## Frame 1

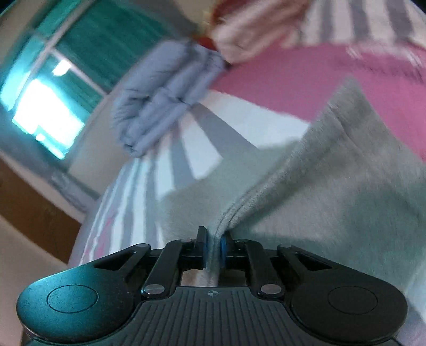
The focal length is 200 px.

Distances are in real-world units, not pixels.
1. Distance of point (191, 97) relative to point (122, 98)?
0.284 meters
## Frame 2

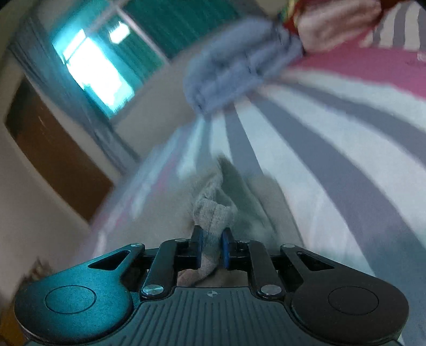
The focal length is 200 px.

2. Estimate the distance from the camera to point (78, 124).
1.495 meters
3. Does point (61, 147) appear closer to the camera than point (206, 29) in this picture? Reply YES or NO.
NO
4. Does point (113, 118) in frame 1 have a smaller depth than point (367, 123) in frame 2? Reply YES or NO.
NO
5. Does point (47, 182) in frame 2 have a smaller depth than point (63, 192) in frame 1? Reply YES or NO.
NO
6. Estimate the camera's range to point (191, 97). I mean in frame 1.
0.705 meters
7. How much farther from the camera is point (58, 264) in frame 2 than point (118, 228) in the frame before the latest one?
0.848 meters
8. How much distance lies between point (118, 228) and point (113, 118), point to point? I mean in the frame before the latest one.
0.498 meters
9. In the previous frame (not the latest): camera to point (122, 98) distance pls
0.690 meters
